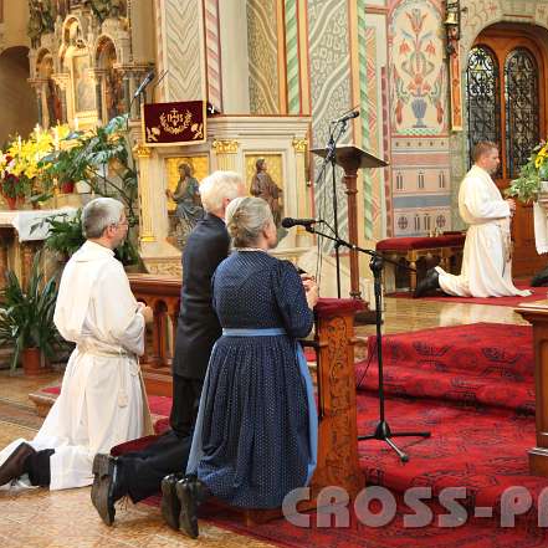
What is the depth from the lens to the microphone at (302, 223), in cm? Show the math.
Opposite edges: (282, 220), (322, 222)
Real size across the view ≈ 20.2 cm
Size in the image = √((322 - 282)² + (222 - 220)²) = 40 px
Focal length ≈ 1160 px
Distance = focal length · real size / size in the image = 1160 · 20.2 / 40 = 585.8 cm
